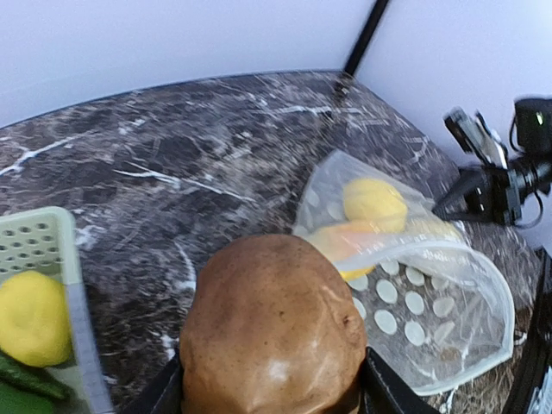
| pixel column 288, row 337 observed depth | 7.1 cm |
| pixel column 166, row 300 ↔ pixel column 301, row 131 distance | 33.8 cm |
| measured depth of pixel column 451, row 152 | 64.6 cm |
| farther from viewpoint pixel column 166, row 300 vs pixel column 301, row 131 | pixel column 301, row 131 |
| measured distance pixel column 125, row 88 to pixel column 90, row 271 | 33.8 cm |
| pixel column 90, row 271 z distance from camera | 23.5 cm |
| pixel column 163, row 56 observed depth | 43.7 cm |
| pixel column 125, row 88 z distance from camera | 43.4 cm |
